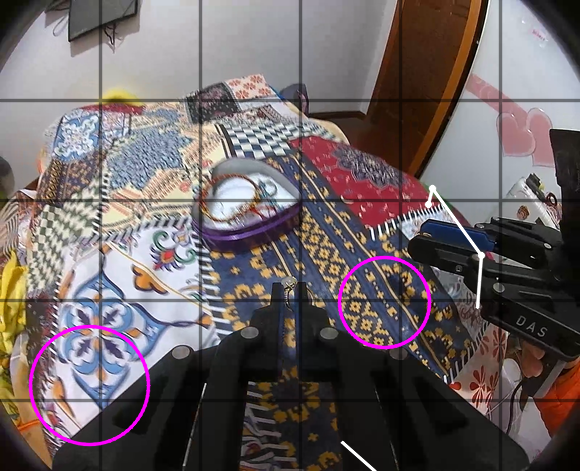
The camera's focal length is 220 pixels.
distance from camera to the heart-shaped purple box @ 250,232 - 18 centimetres
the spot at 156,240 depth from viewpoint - 18 centimetres
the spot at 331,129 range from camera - 49 centimetres
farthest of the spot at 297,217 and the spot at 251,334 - the spot at 297,217
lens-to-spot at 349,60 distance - 138 centimetres
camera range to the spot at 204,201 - 19 centimetres
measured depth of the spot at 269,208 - 19 centimetres
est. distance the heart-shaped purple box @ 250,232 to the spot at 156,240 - 9 centimetres
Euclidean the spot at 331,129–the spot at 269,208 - 39 centimetres
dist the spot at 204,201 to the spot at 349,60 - 192 centimetres
